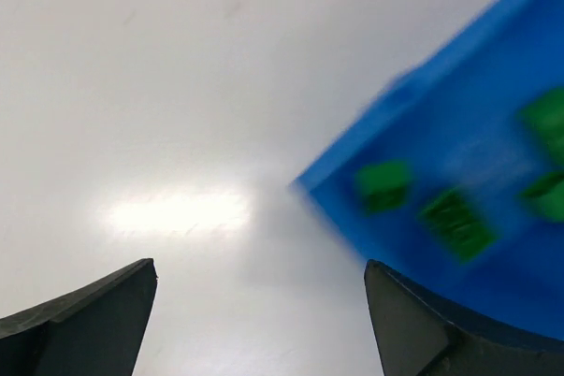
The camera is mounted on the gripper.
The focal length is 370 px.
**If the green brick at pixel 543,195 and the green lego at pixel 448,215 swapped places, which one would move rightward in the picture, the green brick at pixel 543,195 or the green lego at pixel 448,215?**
The green lego.

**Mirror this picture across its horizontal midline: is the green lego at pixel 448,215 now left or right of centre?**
Right.

